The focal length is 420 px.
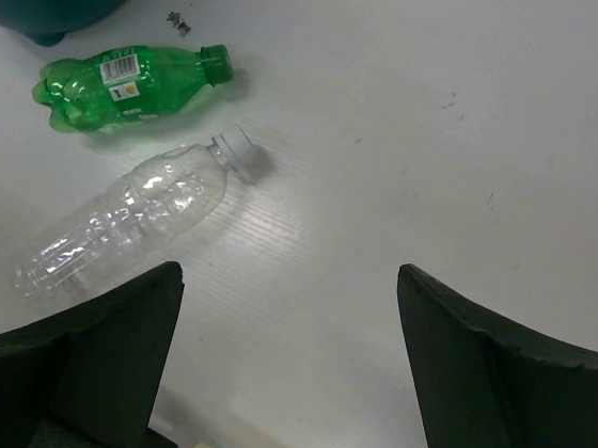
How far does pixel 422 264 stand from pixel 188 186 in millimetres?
191

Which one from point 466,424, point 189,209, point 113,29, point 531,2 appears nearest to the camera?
point 466,424

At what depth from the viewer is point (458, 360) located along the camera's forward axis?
8.9 cm

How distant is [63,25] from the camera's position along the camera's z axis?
37.9 centimetres

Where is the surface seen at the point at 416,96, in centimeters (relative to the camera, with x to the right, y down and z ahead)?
(9.9, -10.7, 34.9)

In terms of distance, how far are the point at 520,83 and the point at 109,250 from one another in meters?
0.358

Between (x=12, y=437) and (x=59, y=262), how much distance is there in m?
0.283

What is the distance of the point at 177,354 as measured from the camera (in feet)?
1.128

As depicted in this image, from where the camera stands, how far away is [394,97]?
352 mm

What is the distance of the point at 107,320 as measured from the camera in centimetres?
9.5

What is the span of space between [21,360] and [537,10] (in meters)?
0.424

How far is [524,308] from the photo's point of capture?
12.32 inches

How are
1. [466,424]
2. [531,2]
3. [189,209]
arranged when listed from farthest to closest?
[531,2], [189,209], [466,424]

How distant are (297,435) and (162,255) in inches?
7.17

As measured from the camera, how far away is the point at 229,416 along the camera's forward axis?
330 millimetres

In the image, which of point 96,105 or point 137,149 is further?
point 137,149

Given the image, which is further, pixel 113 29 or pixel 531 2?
pixel 113 29

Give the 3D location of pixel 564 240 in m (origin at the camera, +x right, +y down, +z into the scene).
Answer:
(0.204, 0.013, 0.316)

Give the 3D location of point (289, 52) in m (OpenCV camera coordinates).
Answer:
(-0.008, -0.153, 0.372)

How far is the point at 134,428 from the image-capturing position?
11.1cm

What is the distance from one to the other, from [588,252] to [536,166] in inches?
2.97

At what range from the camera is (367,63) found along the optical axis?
0.360m

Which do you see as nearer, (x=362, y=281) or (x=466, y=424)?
(x=466, y=424)
